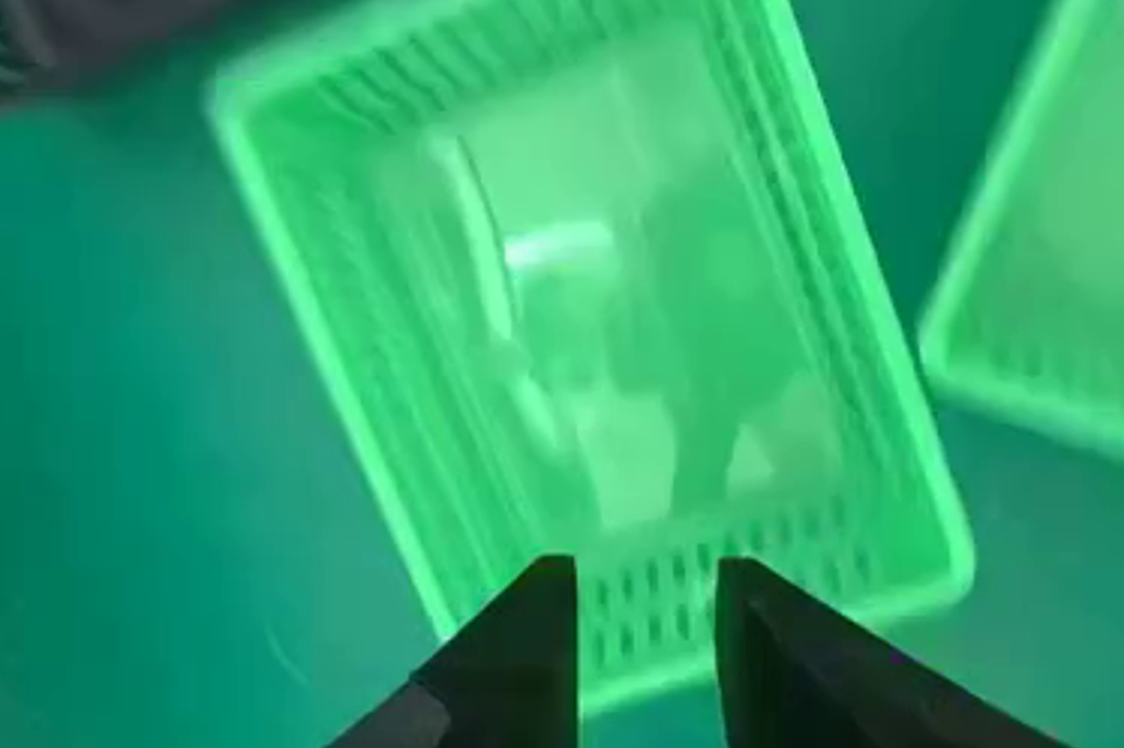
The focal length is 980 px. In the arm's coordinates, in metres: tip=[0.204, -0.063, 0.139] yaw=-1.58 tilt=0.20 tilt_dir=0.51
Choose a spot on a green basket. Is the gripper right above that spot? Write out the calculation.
Green basket: at (599, 346)
Going straight down, the gripper lands at: (660, 416)
Error right in the image ≈ -0.016 m
Error up in the image ≈ 0.018 m
Image right, in the arm's axes = (cos(yaw), sin(yaw)) = (cos(-1.58), sin(-1.58)) = (-0.009, -1.000)
Image up, in the arm's axes = (-sin(yaw), cos(yaw)) = (1.000, -0.009)
Move = error right · image right + error up · image up = -0.016 · (-0.009, -1.000) + 0.018 · (1.000, -0.009) = (0.018, 0.016) m
Goal = tip + move = (0.204, -0.063) + (0.018, 0.016) = (0.222, -0.047) m
Distance to move = √(0.018² + 0.016²) = 0.024 m
Lined up (within 0.02 m)? 0.024 ≥ 0.02, so no
